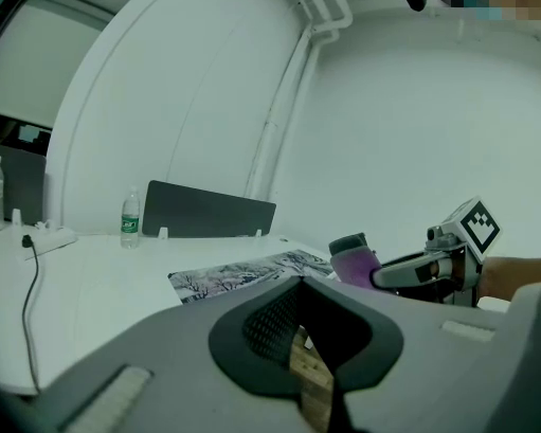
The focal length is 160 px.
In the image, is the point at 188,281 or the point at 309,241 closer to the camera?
the point at 188,281

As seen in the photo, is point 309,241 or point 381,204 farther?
point 309,241

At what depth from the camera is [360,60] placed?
0.937 meters

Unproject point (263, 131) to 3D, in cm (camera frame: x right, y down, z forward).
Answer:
(-6.7, -59.8, 104.7)

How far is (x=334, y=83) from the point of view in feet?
3.593

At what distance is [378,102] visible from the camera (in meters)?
0.876

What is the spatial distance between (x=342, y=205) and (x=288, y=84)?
1025mm

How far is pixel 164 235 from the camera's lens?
0.682m

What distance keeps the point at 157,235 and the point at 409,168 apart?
58.11 inches

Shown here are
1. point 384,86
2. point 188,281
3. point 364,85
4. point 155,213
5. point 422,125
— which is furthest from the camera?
point 364,85

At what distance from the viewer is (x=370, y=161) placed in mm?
942

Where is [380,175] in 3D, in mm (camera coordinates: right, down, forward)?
(745, -276, 901)

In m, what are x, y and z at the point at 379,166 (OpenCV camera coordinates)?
(0.745, -0.339, 0.904)

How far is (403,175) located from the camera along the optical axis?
2.642 feet

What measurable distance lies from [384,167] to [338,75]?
1.028 meters

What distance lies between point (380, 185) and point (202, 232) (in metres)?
1.131

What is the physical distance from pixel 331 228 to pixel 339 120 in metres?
0.880

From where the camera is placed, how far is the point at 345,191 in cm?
105.2

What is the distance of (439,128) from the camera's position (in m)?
0.621

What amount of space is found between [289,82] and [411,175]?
1132 millimetres

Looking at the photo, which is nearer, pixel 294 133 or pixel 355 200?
pixel 355 200

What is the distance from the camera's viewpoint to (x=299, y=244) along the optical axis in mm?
1192

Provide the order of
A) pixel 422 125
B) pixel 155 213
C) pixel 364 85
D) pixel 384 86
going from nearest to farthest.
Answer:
1. pixel 155 213
2. pixel 422 125
3. pixel 384 86
4. pixel 364 85
